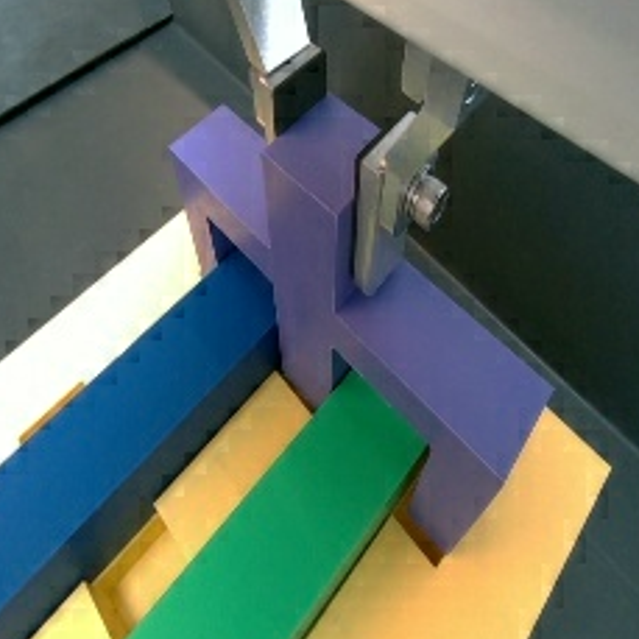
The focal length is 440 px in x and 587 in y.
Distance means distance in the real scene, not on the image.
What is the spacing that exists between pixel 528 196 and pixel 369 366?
6.09 inches

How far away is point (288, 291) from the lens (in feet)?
0.544

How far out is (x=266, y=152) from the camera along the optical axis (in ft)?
0.434

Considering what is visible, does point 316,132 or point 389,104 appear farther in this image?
point 389,104

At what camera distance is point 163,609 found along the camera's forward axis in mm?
141

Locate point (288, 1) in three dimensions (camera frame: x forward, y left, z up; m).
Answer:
(0.129, 0.009, 0.071)

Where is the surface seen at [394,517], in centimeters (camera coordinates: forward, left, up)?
(19.0, -3.3, -6.5)

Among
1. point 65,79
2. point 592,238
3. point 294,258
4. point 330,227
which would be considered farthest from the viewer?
point 65,79

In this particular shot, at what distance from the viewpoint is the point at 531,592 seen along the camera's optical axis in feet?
0.555

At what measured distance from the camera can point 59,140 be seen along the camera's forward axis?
0.359 metres

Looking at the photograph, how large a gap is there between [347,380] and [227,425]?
0.058 meters

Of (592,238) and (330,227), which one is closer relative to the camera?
(330,227)

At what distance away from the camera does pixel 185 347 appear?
0.184m

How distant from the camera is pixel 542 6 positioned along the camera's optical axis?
0.061 m

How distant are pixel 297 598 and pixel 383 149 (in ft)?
0.360

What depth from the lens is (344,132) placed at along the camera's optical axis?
13.7cm

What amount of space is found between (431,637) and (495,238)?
17.9cm

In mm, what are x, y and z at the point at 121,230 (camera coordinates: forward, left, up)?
(317, 146, 50)

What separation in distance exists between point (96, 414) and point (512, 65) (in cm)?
16.7

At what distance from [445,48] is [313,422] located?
119 mm

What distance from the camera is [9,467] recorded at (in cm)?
16.0

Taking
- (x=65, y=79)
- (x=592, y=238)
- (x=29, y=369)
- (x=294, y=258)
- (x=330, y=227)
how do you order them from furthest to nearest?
1. (x=65, y=79)
2. (x=592, y=238)
3. (x=29, y=369)
4. (x=294, y=258)
5. (x=330, y=227)

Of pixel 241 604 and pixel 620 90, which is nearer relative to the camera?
pixel 620 90
